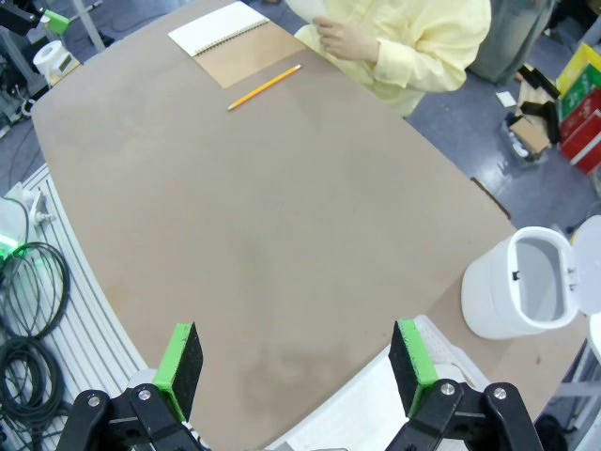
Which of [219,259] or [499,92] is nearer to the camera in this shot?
[219,259]

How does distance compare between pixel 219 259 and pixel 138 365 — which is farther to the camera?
pixel 138 365

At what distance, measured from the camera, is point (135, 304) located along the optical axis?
0.466m

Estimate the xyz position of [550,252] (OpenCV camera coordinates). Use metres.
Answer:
(0.353, 0.025, 0.393)

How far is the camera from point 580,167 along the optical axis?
164.8cm

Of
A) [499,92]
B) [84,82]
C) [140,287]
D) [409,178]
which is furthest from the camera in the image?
[499,92]

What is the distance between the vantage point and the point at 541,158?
157.6cm

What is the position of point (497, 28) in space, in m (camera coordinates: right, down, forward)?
(1.090, -1.152, 1.430)

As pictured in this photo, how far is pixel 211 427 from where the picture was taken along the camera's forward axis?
1.339 ft

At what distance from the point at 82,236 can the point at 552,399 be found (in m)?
1.925

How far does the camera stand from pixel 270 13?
1.959 metres

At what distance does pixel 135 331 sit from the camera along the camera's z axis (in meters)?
0.451

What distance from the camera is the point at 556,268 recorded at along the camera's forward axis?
391 millimetres

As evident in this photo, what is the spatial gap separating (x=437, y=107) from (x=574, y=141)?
93.9 cm

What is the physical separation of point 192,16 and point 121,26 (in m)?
1.994

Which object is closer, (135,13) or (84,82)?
(84,82)

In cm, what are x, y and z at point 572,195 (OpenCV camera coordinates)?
(162.7, -23.4, 158.2)

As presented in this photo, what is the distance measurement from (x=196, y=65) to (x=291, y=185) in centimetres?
36.6

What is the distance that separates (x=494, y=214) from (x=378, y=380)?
342 mm

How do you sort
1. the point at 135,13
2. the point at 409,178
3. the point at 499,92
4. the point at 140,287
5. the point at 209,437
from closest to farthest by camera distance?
the point at 209,437
the point at 140,287
the point at 409,178
the point at 499,92
the point at 135,13

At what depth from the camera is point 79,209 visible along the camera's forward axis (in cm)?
52.1

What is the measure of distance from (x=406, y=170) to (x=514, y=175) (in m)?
1.465

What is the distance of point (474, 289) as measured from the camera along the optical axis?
16.90 inches
